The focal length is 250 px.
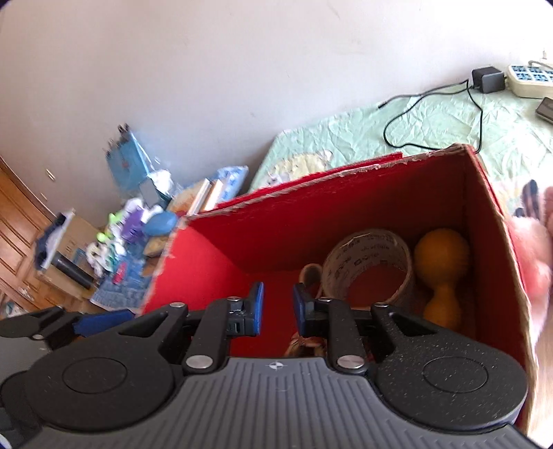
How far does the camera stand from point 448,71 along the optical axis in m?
0.338

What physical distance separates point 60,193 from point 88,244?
587 millimetres

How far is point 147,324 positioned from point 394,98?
1.665ft

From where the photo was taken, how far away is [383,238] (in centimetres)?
20.2

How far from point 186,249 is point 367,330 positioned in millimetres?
210

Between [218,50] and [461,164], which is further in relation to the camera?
[218,50]

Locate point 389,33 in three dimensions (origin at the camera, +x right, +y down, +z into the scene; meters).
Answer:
(0.195, -0.331, 0.329)

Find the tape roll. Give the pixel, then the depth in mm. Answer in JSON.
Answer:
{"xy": [366, 255], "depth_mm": 229}

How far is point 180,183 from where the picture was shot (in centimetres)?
75.4

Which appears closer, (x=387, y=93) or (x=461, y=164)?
(x=461, y=164)

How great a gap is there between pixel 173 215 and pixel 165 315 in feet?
1.482

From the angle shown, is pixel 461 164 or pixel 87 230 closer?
pixel 461 164

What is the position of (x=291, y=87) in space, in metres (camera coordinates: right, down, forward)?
(0.028, -0.270, 0.466)

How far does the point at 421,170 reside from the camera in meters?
0.150

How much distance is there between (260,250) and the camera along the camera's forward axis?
0.893ft

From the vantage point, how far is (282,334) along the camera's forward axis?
0.807ft

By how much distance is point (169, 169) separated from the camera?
0.723 m

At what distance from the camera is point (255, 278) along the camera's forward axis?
1.028ft
